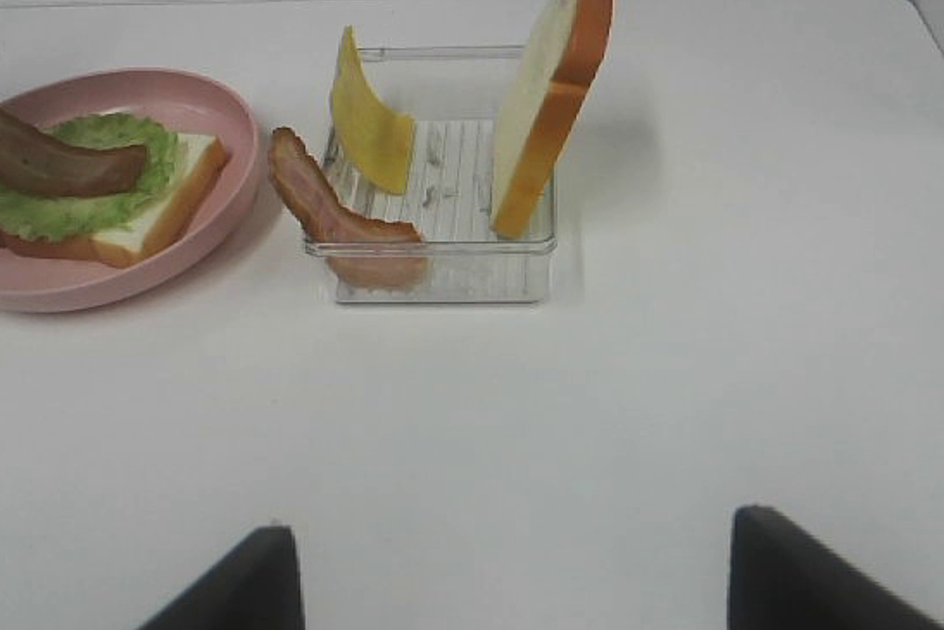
Prompt: Going by the picture, should the bacon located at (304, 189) be shifted left or right to make it less off-centre?
Response: right

Prompt: Were the bacon dragged directly toward the gripper, would it drift right or left in this view?
Response: right

